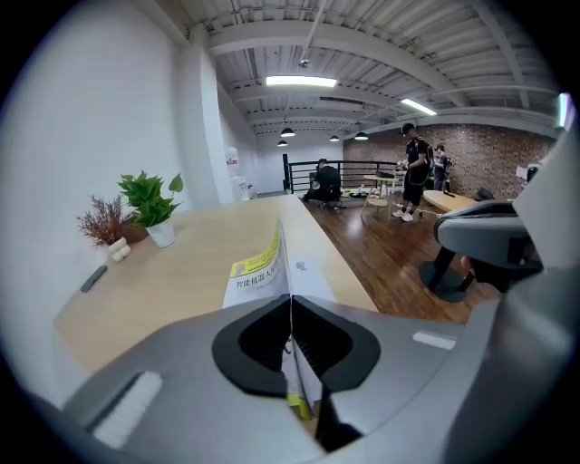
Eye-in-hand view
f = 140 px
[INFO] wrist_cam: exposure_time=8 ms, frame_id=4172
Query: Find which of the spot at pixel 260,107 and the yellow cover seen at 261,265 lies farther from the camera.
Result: The spot at pixel 260,107
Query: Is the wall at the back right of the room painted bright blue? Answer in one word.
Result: No
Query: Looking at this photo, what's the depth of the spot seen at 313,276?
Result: About 24.9 centimeters
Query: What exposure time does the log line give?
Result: The log line gives an exposure time of 8 ms.
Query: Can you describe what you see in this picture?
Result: Your gripper is holding a book or booklet by a light wooden table with plants on it, in a large room with a dark wooden floor, a brick wall and several people in the background.
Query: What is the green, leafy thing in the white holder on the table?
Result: It is a potted plant.
